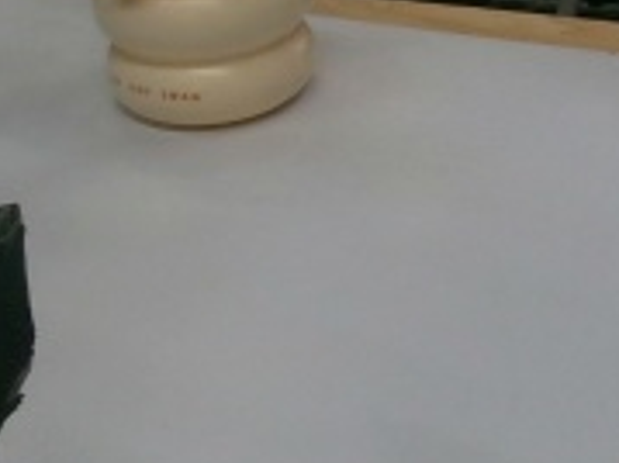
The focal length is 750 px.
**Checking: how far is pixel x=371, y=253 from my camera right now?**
approximately 26.2 cm

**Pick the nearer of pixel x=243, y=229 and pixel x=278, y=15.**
pixel x=243, y=229

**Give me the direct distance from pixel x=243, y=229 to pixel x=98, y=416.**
approximately 9.4 cm

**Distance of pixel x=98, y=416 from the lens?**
approximately 21.0 cm

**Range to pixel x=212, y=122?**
approximately 33.8 cm

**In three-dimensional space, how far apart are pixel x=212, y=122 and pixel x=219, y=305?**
approximately 11.9 cm

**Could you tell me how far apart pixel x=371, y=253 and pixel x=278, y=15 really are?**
approximately 12.4 cm

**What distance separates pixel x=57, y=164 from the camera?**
approximately 32.6 cm

